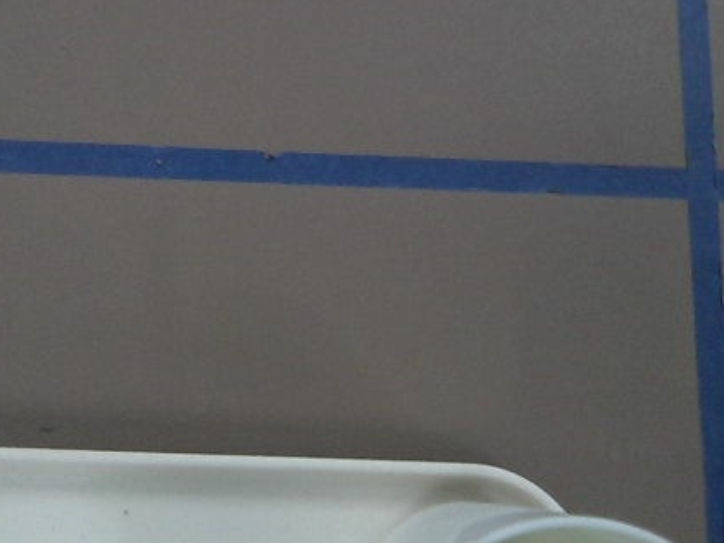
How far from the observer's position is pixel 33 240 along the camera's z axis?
0.733 feet

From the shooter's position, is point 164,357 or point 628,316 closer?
point 164,357

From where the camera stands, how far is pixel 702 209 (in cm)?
25.4

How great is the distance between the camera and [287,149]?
23.8 cm

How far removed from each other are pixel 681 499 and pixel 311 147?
149mm

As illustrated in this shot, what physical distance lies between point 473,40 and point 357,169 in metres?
0.056

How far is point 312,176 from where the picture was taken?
238mm

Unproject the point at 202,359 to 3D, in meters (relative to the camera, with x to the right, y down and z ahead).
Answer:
(-0.045, 0.025, 0.225)

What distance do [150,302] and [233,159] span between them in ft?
0.159

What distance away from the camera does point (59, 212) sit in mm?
226

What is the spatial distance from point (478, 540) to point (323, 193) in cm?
10.6

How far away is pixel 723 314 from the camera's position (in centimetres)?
25.0

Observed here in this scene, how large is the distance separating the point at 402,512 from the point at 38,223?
0.432 ft

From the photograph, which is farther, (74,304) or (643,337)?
(643,337)

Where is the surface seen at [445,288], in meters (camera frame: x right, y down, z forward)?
(0.025, 0.005, 0.238)

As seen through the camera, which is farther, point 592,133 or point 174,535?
point 592,133

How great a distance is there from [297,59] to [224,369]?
0.314 feet

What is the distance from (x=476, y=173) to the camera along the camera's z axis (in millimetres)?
245

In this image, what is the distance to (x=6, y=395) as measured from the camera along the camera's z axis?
0.709 feet

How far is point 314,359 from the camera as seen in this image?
23.0 cm

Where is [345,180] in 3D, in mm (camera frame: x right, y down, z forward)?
(-5, -27, 239)
